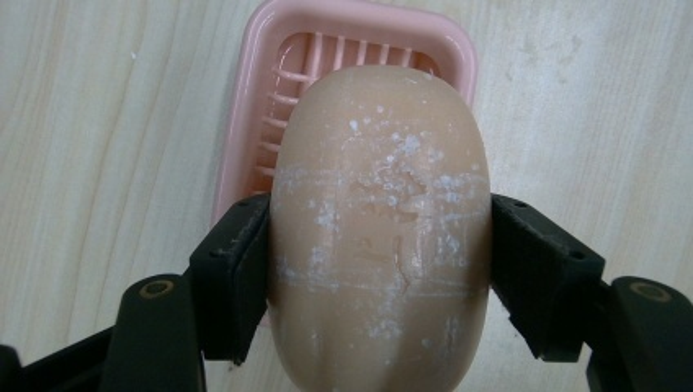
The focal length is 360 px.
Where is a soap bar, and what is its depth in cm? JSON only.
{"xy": [381, 206], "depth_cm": 7.5}
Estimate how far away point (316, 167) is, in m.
0.078
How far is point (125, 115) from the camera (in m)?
0.159
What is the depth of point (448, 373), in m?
0.078
